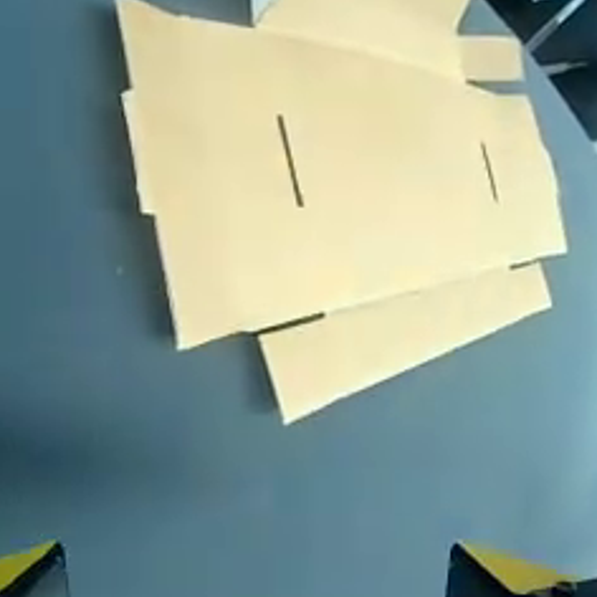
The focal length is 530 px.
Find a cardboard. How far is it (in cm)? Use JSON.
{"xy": [342, 352], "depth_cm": 23.6}
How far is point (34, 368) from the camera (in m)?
0.160
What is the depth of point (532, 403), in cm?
37.1
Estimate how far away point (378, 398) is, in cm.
25.7
